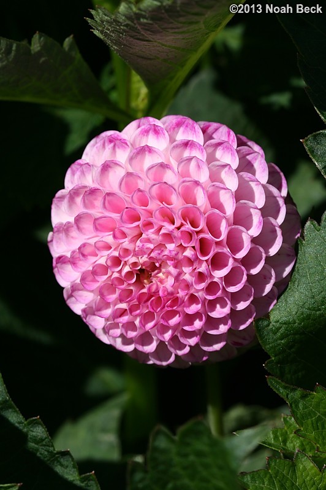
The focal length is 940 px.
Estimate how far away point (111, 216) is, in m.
0.225
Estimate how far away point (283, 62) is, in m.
0.307
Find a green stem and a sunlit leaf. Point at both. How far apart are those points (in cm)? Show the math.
Green stem: at (214, 398), depth ≈ 29.1 cm
Sunlit leaf: at (301, 317), depth ≈ 22.5 cm
Gap in the image plane ≈ 3.5 cm
Depth gap = 29.1 - 22.5 = 6.6 cm
Distance = √(gap in the image plane² + depth gap²) = √(3.5² + 6.6²) = 7.5 cm
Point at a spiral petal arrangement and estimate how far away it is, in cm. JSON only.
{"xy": [173, 239], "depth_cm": 22.3}
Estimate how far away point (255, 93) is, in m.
0.309
